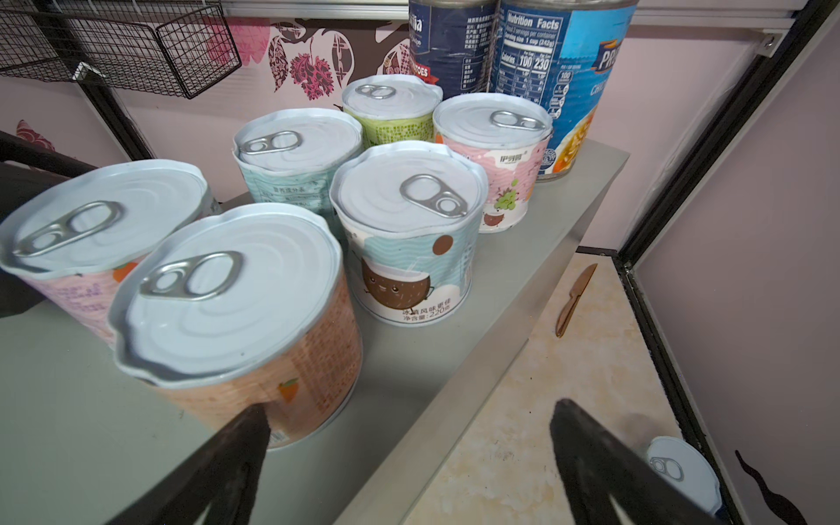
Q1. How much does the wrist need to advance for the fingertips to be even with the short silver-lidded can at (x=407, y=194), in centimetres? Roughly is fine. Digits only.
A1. 7

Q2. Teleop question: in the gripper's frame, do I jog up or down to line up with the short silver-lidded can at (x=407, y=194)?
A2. up

